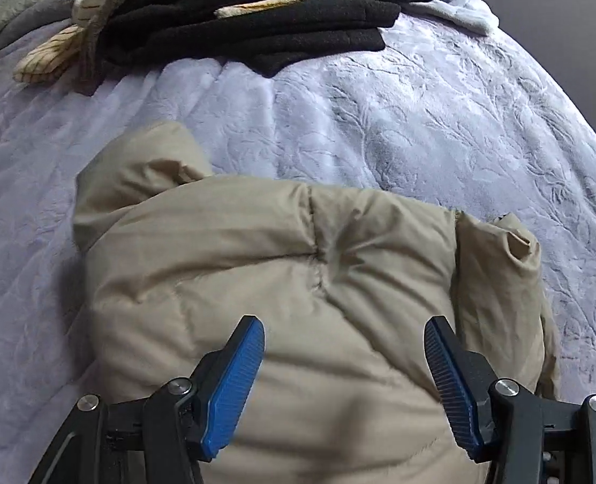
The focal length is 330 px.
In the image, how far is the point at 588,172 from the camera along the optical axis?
0.264 meters

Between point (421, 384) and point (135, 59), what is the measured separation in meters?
0.457

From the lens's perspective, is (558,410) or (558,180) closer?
(558,410)

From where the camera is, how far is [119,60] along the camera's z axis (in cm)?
34.5

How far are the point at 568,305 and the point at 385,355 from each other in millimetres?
199

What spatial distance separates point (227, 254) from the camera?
170 millimetres

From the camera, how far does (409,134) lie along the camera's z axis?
0.288m

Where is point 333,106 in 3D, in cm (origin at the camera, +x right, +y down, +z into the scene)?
(3.2, -13.0, 29.7)

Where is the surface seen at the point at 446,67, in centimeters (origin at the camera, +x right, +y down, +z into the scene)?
(17.7, -21.7, 33.5)

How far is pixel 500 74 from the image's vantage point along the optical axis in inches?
13.14

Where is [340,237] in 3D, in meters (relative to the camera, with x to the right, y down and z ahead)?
(0.024, -0.002, 0.181)

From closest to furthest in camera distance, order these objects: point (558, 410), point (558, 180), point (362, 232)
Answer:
point (558, 410)
point (362, 232)
point (558, 180)

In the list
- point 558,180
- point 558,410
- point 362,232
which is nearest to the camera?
point 558,410

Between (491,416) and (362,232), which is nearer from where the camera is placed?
(491,416)

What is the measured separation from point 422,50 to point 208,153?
0.293 metres

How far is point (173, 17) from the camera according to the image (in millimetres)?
308

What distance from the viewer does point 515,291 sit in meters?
0.150

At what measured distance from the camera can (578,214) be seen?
246 millimetres

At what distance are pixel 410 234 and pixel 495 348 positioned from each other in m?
0.082

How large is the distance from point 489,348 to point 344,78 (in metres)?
0.291

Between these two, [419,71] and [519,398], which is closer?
[519,398]

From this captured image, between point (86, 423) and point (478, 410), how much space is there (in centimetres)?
9.8

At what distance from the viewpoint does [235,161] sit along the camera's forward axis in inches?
10.98
